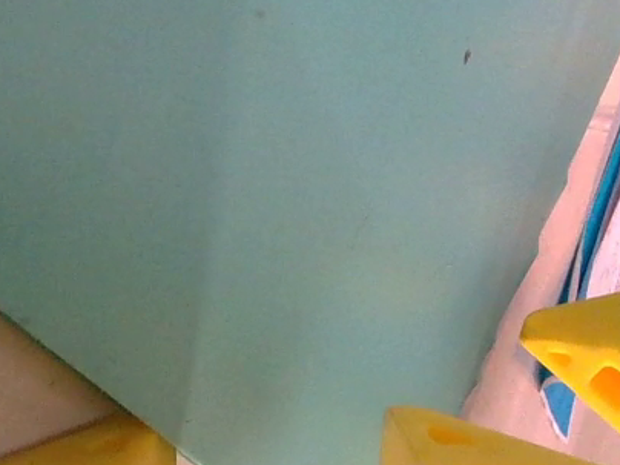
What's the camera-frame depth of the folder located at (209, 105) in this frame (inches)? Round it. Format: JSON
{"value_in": 3}

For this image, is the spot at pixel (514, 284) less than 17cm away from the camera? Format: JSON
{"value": false}

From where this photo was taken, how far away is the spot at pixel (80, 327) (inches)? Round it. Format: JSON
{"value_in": 3}

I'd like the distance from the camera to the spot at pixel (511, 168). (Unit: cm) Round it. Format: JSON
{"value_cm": 21}

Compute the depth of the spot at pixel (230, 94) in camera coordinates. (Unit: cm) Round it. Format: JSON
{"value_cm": 9}

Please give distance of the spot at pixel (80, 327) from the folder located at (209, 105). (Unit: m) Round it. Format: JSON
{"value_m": 0.04}

